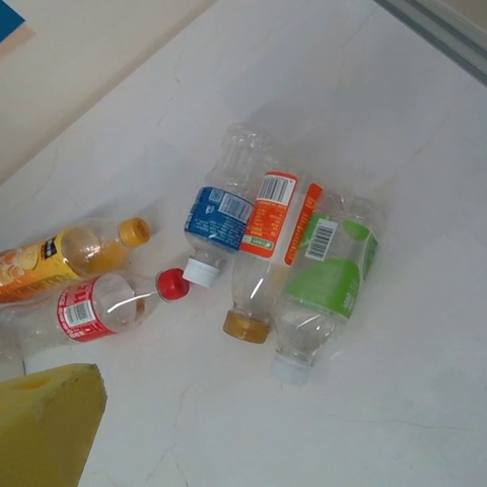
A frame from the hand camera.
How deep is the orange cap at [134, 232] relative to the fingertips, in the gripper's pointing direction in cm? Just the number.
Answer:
30.8
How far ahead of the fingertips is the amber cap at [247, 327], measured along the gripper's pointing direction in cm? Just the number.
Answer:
20.2
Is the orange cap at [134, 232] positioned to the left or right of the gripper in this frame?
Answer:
left
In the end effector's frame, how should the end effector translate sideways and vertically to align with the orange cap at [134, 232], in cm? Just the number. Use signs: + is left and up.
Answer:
17.2, -10.5
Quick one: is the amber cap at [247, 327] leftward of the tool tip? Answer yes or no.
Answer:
yes
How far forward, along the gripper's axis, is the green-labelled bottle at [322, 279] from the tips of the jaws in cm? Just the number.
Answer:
19.8
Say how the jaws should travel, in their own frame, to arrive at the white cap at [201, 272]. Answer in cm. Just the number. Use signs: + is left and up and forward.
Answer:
9.0, -11.8, 24.9
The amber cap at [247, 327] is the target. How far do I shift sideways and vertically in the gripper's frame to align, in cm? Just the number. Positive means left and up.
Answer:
4.4, -14.4
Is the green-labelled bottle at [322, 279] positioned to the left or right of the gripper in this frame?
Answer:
right
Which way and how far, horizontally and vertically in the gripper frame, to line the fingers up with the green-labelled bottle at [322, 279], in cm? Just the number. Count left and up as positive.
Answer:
-1.8, -9.3
